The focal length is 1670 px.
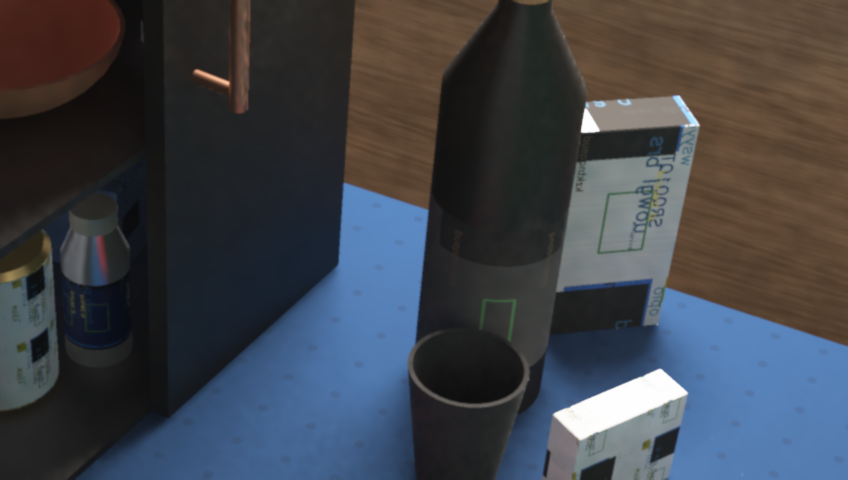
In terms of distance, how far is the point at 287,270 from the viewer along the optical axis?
1.16 meters

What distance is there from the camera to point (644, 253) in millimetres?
1160

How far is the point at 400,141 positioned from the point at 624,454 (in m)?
0.65

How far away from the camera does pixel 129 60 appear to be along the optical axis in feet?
3.42

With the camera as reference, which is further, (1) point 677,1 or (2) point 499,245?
(1) point 677,1

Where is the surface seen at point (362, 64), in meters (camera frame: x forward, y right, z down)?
(1.591, -0.058, -0.167)

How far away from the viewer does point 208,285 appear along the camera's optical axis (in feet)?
3.48

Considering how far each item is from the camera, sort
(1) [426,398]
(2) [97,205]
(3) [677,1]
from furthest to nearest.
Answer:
(3) [677,1] → (2) [97,205] → (1) [426,398]

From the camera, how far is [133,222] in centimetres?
118.7

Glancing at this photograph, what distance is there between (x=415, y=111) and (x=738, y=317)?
18.83 inches

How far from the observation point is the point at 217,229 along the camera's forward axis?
1046 mm

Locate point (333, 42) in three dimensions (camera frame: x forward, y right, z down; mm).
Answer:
(1093, -59, -129)

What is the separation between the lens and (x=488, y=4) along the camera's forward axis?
1.50m

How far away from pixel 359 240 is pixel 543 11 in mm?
345

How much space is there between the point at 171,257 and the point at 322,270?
0.698 ft

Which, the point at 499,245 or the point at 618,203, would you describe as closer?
the point at 499,245

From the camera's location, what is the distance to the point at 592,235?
113.8 centimetres
